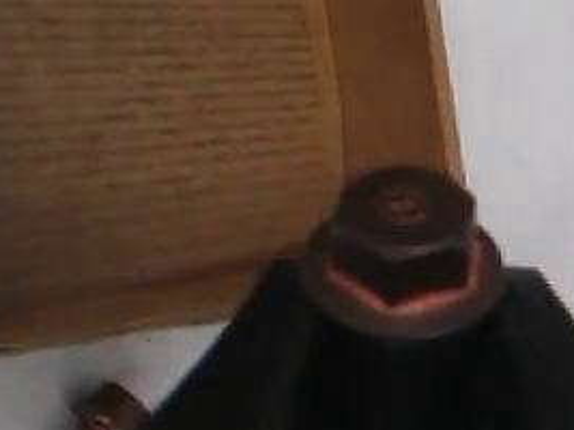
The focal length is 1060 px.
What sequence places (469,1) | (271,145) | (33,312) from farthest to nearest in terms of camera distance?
(469,1) > (271,145) > (33,312)

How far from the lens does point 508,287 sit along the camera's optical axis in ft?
0.356

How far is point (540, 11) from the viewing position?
1.223 feet

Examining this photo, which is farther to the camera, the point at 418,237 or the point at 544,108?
the point at 544,108

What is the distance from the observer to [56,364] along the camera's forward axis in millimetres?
264

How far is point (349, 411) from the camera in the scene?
109 millimetres

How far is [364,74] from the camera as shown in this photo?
0.980 ft

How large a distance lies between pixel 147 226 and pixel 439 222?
182 millimetres

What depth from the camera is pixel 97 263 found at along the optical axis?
0.881ft

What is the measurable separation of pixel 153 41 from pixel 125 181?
0.124 feet

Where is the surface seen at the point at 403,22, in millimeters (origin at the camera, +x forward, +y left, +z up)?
(285, -31, 52)

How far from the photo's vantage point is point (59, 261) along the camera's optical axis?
0.264 meters

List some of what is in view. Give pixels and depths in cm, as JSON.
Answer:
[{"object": "copper-red bolt", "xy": [400, 250], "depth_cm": 9.9}]

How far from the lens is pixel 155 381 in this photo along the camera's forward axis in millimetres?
277

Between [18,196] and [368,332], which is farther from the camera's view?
[18,196]

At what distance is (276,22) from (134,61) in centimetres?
4.6

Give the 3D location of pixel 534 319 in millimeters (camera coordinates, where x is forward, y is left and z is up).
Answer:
(101, -23, -10)

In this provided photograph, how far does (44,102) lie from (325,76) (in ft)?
0.272
